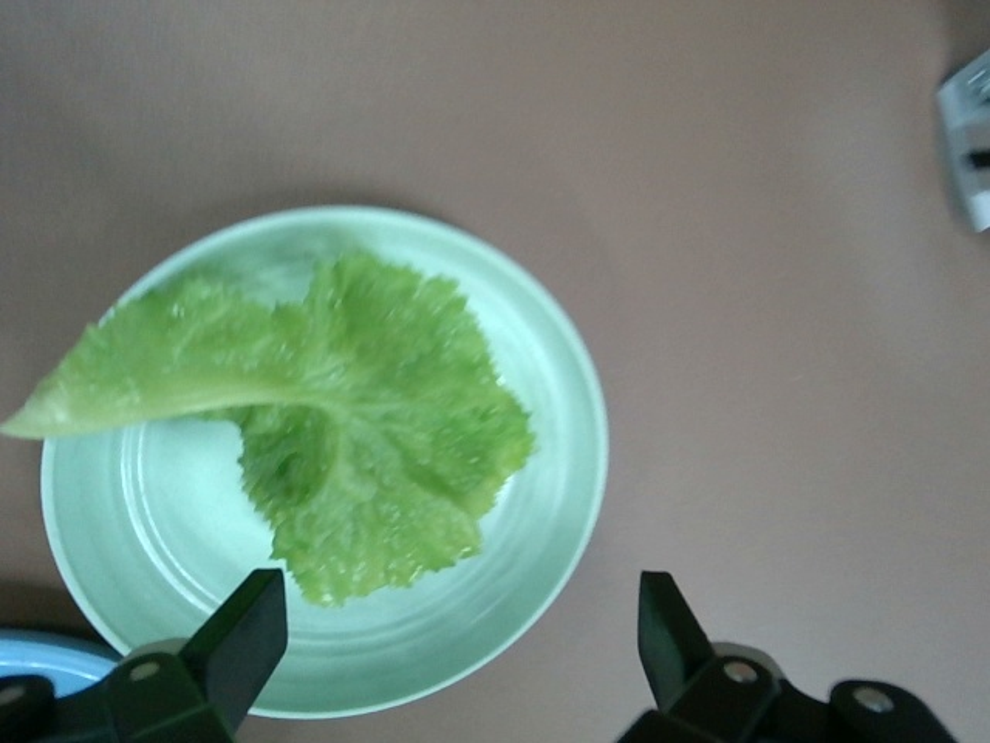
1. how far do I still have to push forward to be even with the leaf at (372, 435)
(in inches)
2.3 inches or so.
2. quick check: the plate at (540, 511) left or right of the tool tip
The plate at (540, 511)? right.
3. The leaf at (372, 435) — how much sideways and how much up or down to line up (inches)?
About 1.4 inches left and 1.4 inches up.
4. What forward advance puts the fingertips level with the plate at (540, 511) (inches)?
Looks like 3.8 inches.
